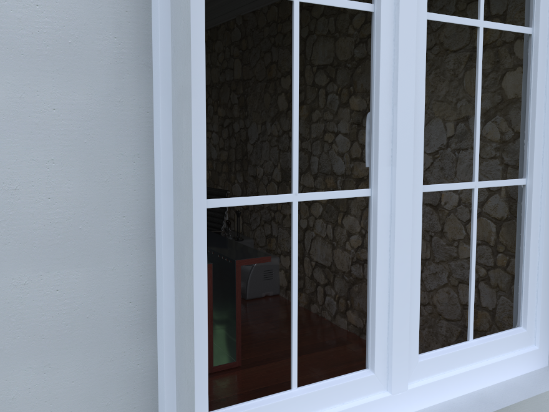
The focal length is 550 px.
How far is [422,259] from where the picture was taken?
3666mm

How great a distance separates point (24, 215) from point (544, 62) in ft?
5.87

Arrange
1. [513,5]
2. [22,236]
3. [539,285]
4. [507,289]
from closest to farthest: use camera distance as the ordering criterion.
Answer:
1. [22,236]
2. [539,285]
3. [513,5]
4. [507,289]

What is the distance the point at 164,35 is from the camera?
49.9 inches

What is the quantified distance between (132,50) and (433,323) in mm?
2883

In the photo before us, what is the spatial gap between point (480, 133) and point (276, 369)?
6.57 feet

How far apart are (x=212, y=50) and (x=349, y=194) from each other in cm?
518

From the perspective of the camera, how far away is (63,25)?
50.5 inches

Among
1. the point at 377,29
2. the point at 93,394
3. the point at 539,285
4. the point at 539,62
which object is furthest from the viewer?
the point at 539,285

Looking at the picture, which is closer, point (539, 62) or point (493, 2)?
point (539, 62)

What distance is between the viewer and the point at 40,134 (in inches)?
50.8

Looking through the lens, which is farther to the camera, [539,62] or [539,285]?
[539,285]

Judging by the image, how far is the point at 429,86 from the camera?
3477 millimetres

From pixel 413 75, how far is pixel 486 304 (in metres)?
2.02

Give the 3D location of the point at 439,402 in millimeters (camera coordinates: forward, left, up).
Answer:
(1875, -552, -654)

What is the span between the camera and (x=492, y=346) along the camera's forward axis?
2.00 metres

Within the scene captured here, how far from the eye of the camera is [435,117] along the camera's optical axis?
11.3 feet

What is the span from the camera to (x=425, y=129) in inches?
139

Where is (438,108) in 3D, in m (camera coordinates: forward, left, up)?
(3.43, -1.03, 0.61)

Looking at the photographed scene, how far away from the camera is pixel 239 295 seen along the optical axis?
372 cm

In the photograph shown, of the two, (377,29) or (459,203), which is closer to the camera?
(377,29)

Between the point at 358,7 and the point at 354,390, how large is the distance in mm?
1139

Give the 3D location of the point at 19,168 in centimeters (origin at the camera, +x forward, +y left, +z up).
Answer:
(128, 59, 9)
